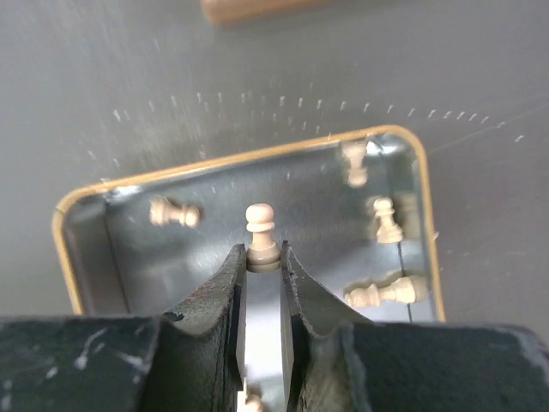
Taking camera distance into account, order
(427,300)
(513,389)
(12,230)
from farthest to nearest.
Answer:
(12,230) > (427,300) > (513,389)

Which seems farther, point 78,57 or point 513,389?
point 78,57

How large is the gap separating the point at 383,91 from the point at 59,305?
0.823 feet

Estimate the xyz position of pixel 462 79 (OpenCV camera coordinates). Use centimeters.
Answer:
(12.2, -8.4, 21.5)

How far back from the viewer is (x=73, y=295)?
15.9cm

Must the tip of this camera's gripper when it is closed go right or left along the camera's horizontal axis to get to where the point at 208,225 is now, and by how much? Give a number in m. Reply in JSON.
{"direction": "left", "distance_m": 0.038}

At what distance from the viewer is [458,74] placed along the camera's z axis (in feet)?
0.704

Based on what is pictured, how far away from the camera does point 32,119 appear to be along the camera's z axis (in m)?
0.203

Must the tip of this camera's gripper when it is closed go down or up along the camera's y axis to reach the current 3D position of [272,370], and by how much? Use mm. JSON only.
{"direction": "down", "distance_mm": 89}

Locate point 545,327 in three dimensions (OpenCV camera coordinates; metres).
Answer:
(0.194, 0.085, 0.239)

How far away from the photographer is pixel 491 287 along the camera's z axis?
233mm

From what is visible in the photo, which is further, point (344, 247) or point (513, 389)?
point (344, 247)

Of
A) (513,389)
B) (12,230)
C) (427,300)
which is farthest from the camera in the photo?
(12,230)

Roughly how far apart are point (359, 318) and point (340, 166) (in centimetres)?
14.9

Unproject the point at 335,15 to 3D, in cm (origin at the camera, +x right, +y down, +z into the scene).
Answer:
(3.8, -11.9, 20.6)

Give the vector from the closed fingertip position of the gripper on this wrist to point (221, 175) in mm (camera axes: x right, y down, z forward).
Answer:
(-29, -41, 61)

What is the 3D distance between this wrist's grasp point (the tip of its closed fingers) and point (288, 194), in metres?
0.072

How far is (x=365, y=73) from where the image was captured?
0.694ft

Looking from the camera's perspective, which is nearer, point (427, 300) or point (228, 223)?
point (427, 300)

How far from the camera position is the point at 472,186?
0.224 m

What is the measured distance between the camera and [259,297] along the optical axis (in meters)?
0.221

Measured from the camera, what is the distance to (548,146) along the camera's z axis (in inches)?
8.80

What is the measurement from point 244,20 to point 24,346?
21.4 centimetres

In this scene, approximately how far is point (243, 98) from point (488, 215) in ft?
0.596

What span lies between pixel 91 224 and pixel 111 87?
8.5cm

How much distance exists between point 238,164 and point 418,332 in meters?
0.183

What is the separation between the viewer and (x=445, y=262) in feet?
0.751
